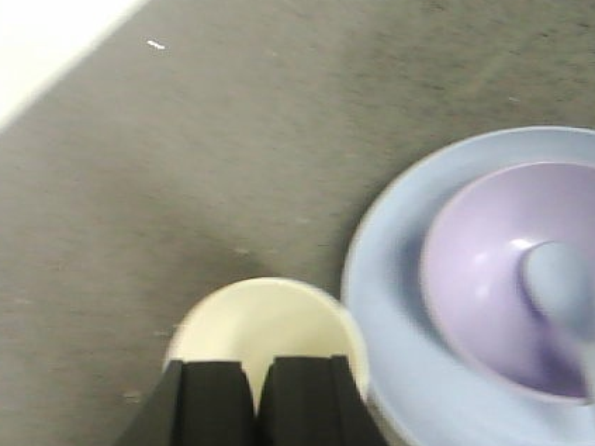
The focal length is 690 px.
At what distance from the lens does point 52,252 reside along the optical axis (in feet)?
1.707

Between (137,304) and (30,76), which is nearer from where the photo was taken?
(137,304)

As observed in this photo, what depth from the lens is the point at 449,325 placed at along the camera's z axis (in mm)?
393

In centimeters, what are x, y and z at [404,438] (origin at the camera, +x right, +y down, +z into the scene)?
(6.0, 12.2, 39.7)

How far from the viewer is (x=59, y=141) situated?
57.3 cm

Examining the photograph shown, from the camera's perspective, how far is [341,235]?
18.42 inches

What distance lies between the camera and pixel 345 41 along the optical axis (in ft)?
1.818

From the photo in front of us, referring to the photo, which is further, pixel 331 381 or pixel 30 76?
pixel 30 76

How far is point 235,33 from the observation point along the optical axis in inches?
23.08

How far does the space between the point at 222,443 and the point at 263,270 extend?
37.9 cm

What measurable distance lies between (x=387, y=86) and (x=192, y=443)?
459 mm

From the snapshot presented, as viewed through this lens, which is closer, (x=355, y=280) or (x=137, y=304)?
(x=355, y=280)

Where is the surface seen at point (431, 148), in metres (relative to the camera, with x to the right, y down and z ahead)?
(0.092, -0.051, 0.487)

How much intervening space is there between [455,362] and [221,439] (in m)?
0.334

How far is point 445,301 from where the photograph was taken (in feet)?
1.313

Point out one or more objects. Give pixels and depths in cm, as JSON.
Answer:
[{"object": "cup", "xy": [266, 325], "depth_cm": 34.2}, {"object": "pale-blue spoon", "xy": [590, 346], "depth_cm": 38.2}]

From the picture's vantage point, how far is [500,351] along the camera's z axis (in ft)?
1.308

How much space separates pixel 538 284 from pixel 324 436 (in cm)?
35.3
